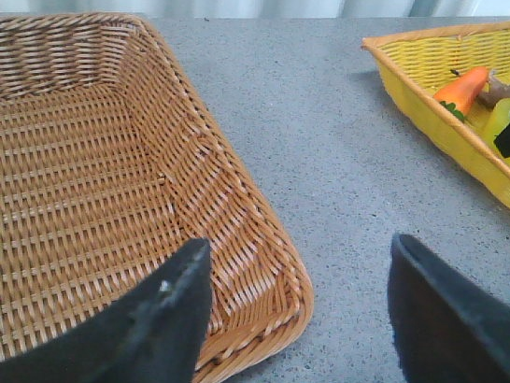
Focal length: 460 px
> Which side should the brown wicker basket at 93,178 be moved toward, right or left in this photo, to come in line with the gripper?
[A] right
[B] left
A
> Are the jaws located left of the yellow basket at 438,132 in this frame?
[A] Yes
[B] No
A
